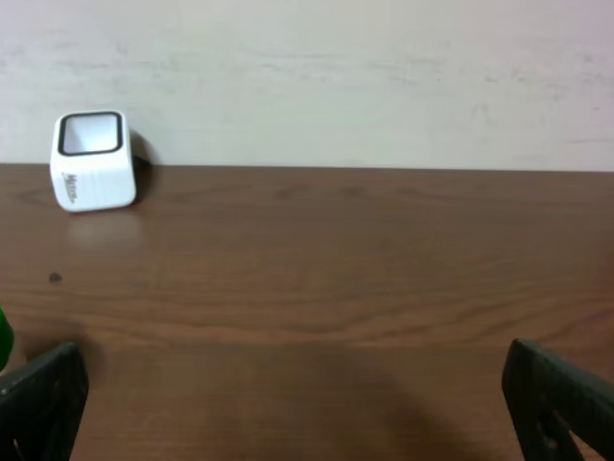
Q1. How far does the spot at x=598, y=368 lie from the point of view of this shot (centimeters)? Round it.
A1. Approx. 31 centimeters

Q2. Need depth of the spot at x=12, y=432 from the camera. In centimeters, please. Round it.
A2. Approx. 7 centimeters

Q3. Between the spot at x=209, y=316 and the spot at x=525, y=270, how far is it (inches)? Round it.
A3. Approx. 12 inches

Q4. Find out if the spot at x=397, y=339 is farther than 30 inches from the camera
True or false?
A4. False

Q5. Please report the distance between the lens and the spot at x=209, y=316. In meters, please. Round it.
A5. Approx. 0.34 meters

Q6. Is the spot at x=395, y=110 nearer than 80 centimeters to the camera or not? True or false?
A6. True

